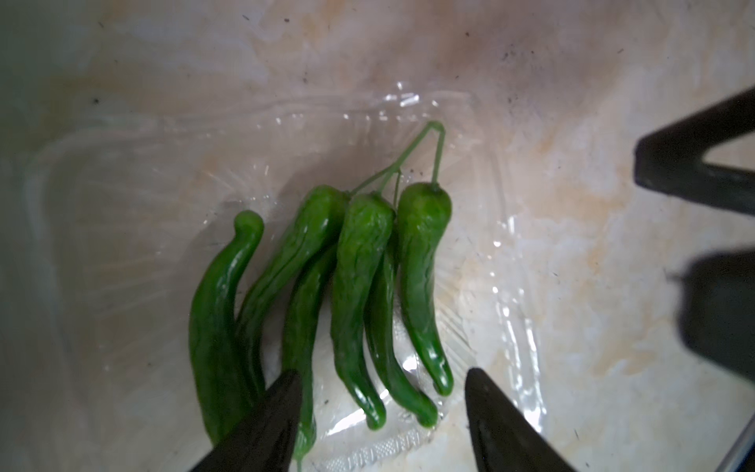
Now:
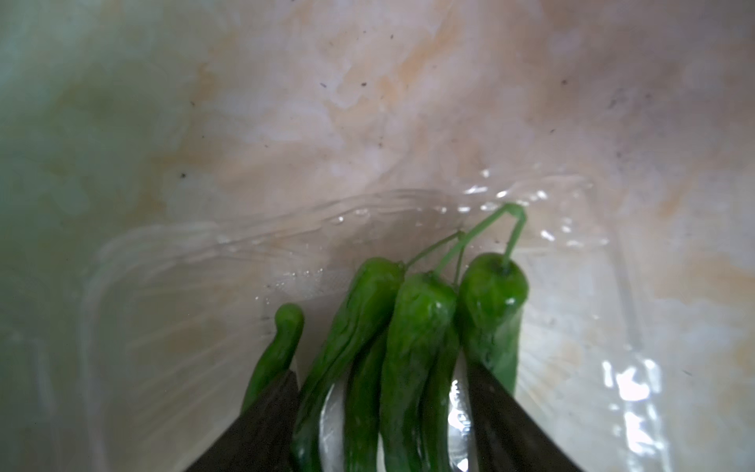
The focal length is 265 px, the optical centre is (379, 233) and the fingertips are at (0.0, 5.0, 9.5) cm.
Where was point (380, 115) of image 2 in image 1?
[304, 52]
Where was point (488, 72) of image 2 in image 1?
[403, 19]
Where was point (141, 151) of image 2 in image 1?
[41, 72]
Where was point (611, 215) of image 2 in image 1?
[502, 148]
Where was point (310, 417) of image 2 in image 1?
[254, 319]
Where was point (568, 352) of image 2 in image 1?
[469, 262]
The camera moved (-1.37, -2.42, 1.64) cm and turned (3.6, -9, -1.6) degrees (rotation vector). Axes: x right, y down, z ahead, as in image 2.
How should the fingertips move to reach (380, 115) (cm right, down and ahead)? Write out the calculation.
Match in image 1: (304, 52)
Lens distortion: small, but non-square pixels can throw off triangulation
Depth ≈ 11.8 cm
Right of the camera ≈ 0.1 cm
Down from the camera ≈ -4.9 cm
Offset = (right, down, depth) − fingertips = (0.1, -4.9, 11.8) − (0.0, 5.0, 9.5) = (0.1, -9.9, 2.3) cm
Is that point where the fingertips would close? no
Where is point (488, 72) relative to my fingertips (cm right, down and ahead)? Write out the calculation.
Match in image 1: (403, 19)
Lens distortion: small
Corrected for the turn = (403, 19) rotated by (-3.6, 9, 1.6) degrees = (449, 41)
Disparity in x = 449 − 488 = -39 px
Pixels from centre = 449 − 379 = 70 px
Depth = (focal length × move right − pixels from centre × move ahead) / disparity = (265 × (-1.37) − 70 × 1.64) / (-39) = (-363.05 − 114.8) / (-39) = -477.85 / (-39) = 12.3 cm
Right of the camera ≈ 5.1 cm
Down from the camera ≈ -7.0 cm
Offset = (right, down, depth) − fingertips = (5.1, -7.0, 12.3) − (0.0, 5.0, 9.5) = (5.1, -12.0, 2.8) cm
Is that point where the fingertips would close? no
